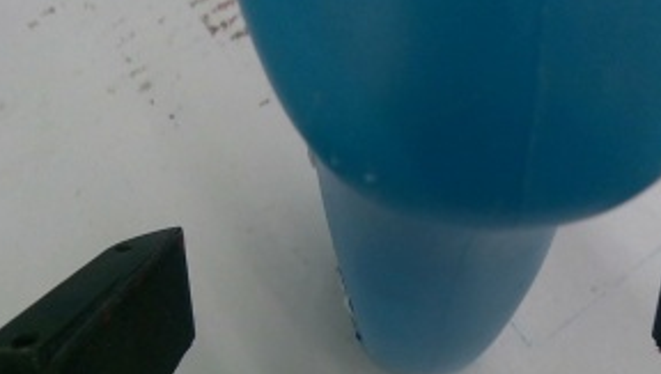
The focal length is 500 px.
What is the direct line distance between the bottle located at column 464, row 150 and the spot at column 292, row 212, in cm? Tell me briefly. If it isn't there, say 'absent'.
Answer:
~16.6 centimetres
